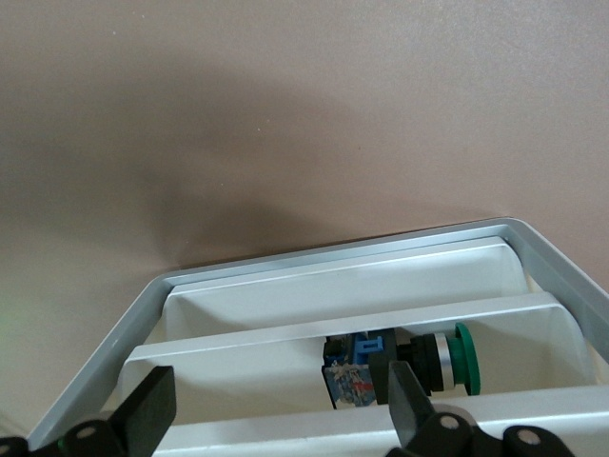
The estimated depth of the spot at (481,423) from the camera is 138mm.
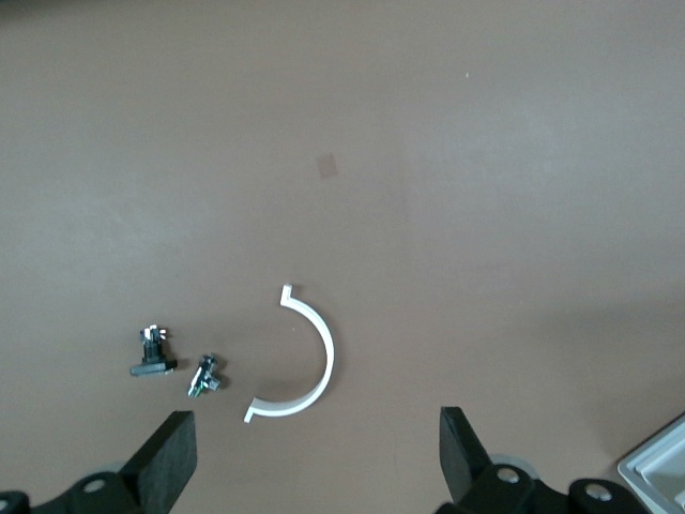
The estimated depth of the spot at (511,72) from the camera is 531mm.
